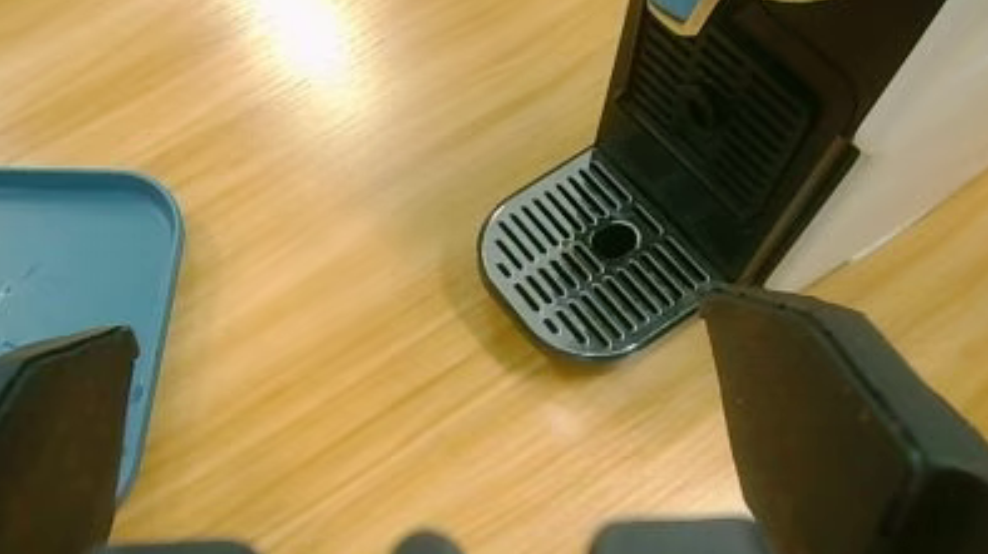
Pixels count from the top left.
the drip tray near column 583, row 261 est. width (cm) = 8.0
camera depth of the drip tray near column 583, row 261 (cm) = 29.4
